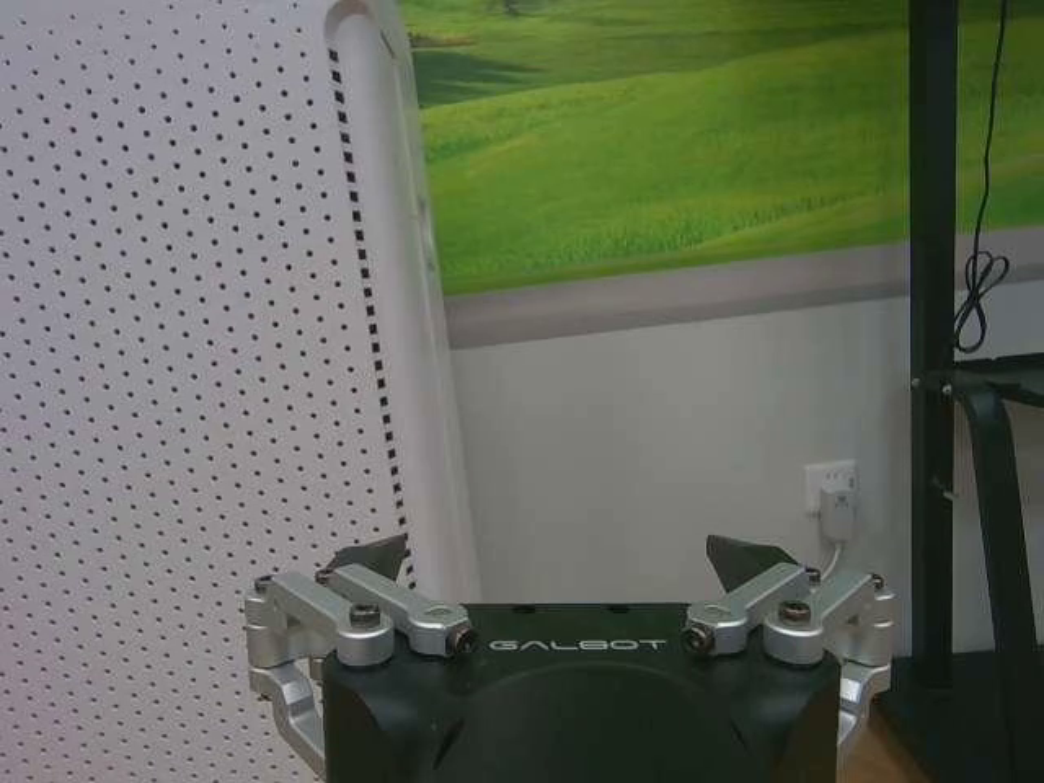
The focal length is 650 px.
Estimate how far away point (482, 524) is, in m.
1.07
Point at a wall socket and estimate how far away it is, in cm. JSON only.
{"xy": [832, 477], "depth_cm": 105.3}
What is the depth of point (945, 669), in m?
0.99
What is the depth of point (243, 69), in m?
0.45
